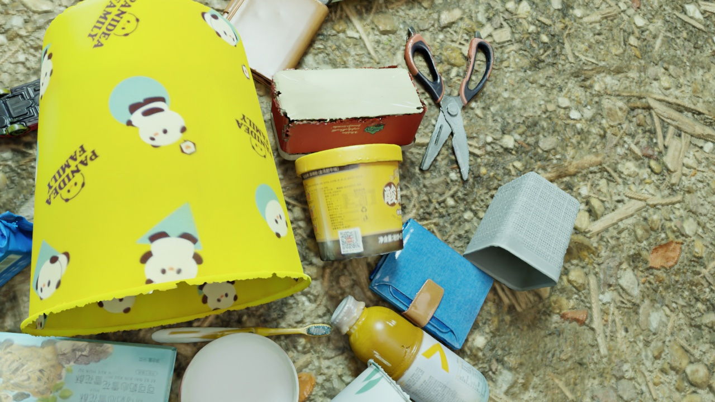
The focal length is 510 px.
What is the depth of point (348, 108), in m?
0.550
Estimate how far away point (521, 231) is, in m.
0.582
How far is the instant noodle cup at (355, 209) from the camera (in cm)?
56.5
